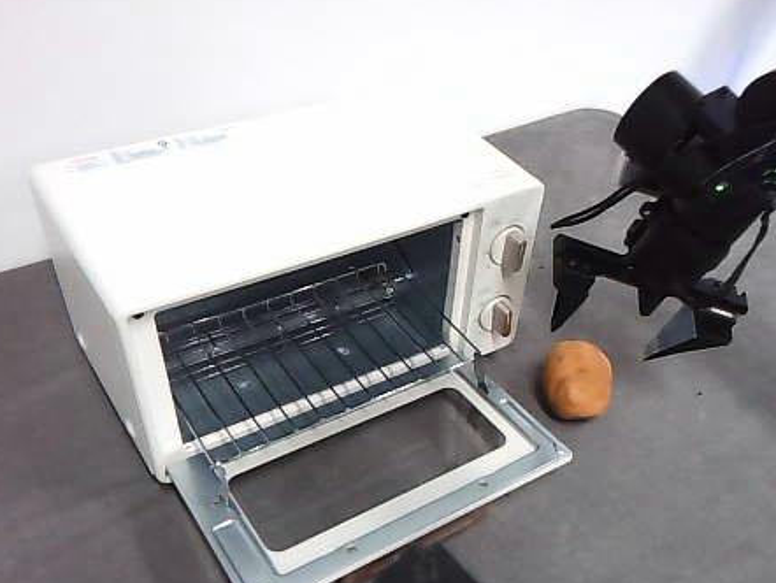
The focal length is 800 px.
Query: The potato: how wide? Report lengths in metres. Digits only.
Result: 0.069
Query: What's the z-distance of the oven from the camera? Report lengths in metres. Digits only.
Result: 0.589
